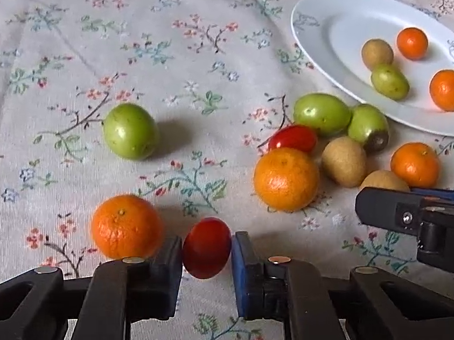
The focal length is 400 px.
To set a block down between the orange located at column 126, row 227 and the red tomato located at column 206, row 247 in the image, which side of the red tomato located at column 206, row 247 should it go on, right or left?
=> left
Which side of the lone green fruit located at column 129, row 131 do I nudge, right or left, so it ends up farther from the middle of the image?
=> right
If the image is rotated 180 degrees, which side of the red tomato located at column 206, row 247 does the lone green fruit located at column 129, row 131 end up on: right or left?
=> right
To stretch a string straight from the camera to one object, which needs the longer string, the lone green fruit located at column 129, row 131 or the red tomato located at column 206, row 247?
=> the lone green fruit
If a lamp at the camera lit two equally pale objects, which would get less light, the lone green fruit located at column 129, row 131 or the red tomato located at column 206, row 247?
=> the lone green fruit
If you slide a card upward over the picture from the bottom, which of the lone green fruit located at column 129, row 131 or the orange located at column 126, row 227 disappears later?
=> the lone green fruit
